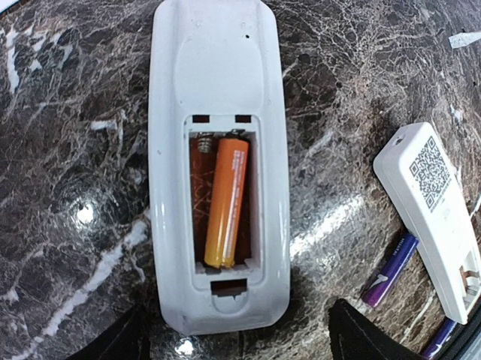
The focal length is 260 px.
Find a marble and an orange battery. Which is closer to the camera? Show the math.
Marble: at (371, 67), depth ≈ 11.4 cm
Orange battery: at (231, 165), depth ≈ 8.2 cm
Compare the depths: 8.2 < 11.4
Closer to the camera: orange battery
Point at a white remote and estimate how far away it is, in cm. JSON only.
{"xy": [413, 168], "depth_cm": 9.4}
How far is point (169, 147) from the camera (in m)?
0.08
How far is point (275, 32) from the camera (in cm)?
8.8
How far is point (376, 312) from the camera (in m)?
0.12
